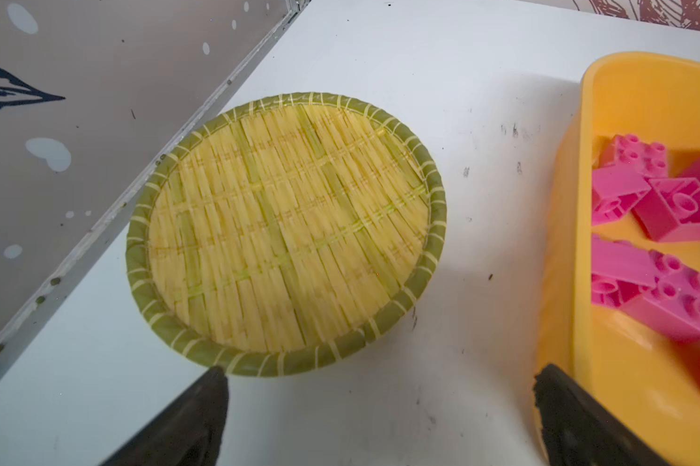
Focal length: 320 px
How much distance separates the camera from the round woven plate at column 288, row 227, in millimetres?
Roughly 192 mm

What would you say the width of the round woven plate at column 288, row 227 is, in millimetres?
Roughly 172 mm

